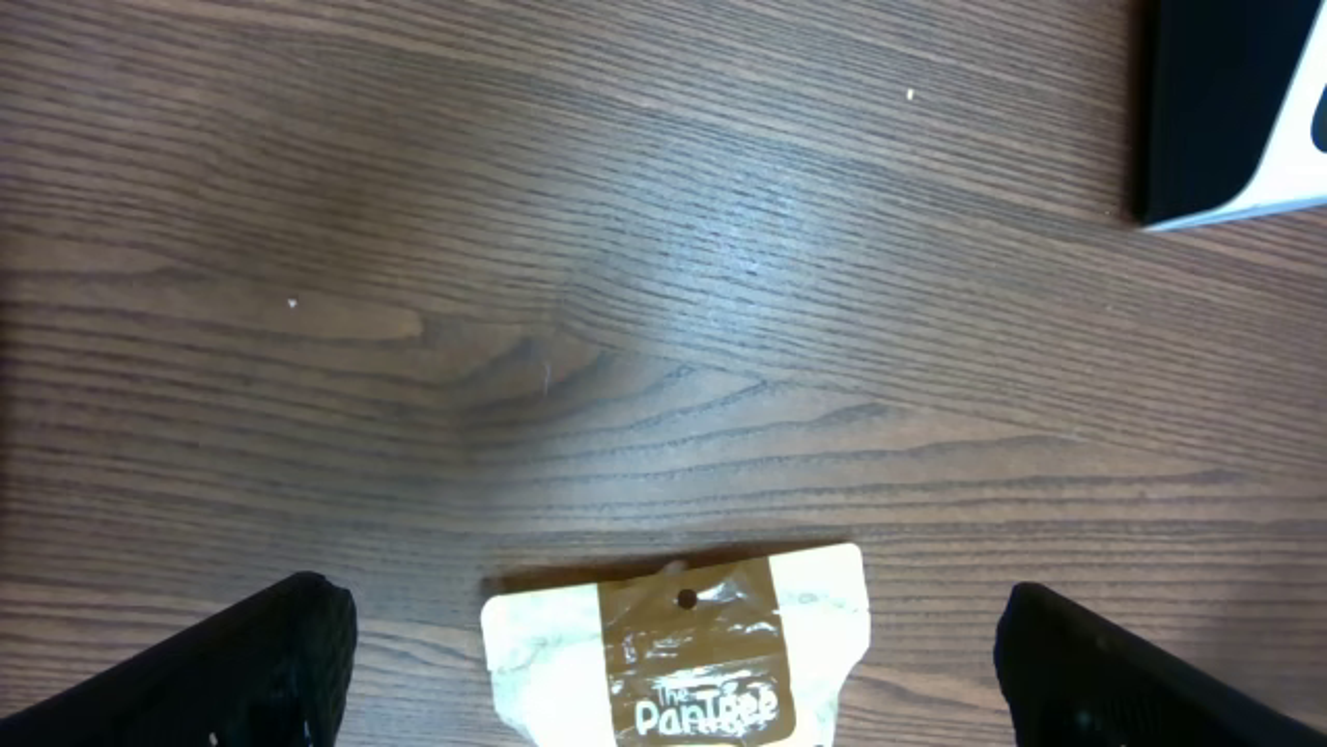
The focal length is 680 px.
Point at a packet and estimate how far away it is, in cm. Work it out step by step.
Pixel: (693, 656)
Opposite edges: (494, 696), (867, 640)
Span in pixels = √((867 − 494)² + (696 − 640)²) = 377 px
True span ≈ 15.9 cm
Depth = focal length × true span / span in pixels = 680 × 15.9 / 377 = 28.7 cm
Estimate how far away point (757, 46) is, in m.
0.245
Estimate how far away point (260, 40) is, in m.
0.220
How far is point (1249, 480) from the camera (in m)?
0.321
